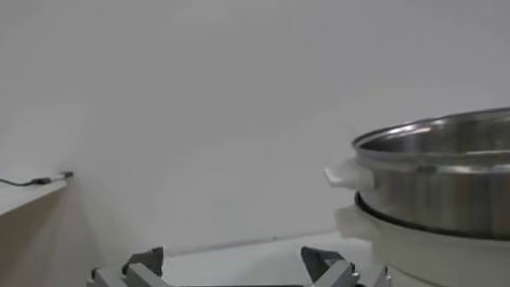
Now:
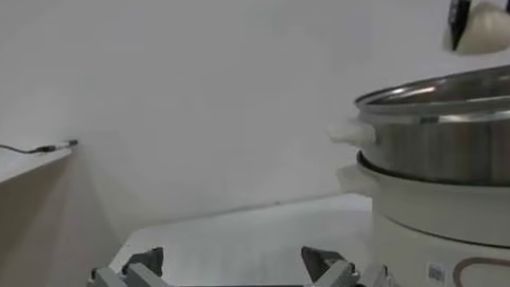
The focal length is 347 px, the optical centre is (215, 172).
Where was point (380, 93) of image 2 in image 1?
[378, 133]
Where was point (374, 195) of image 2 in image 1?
[374, 240]
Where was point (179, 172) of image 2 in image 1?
[175, 205]
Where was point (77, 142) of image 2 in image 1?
[72, 174]
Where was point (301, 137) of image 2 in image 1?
[298, 172]
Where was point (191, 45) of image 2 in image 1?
[188, 81]
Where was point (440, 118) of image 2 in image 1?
[439, 168]
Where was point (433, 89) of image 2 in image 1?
[429, 129]
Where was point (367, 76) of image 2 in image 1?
[362, 112]
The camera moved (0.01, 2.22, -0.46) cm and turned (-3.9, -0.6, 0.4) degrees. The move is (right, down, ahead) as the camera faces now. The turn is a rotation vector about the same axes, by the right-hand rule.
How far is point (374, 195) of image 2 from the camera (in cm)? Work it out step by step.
Match in image 1: (374, 240)
Lens distortion: small
Corrected for the turn = (374, 240) rotated by (3.9, 0.6, -0.4) degrees = (377, 215)
Disparity in y = 215 − 195 = 20 px
Pixels from centre = 215 − 172 = 43 px
Depth = (focal length × move down − pixels from centre × move ahead) ÷ disparity = (347 × 2.22 − 43 × (-0.46)) ÷ 20 = (770.34 − (-19.78)) ÷ 20 = 790.12 ÷ 20 = 39.5 cm
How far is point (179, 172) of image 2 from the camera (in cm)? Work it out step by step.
Match in image 1: (175, 205)
Lens distortion: small
Corrected for the turn = (175, 205) rotated by (3.9, 0.6, -0.4) degrees = (179, 182)
Disparity in y = 182 − 172 = 10 px
Pixels from centre = 182 − 172 = 10 px
Depth = (focal length × move down − pixels from centre × move ahead) ÷ disparity = (347 × 2.22 − 10 × (-0.46)) ÷ 10 = (770.34 − (-4.6)) ÷ 10 = 774.94 ÷ 10 = 77.5 cm
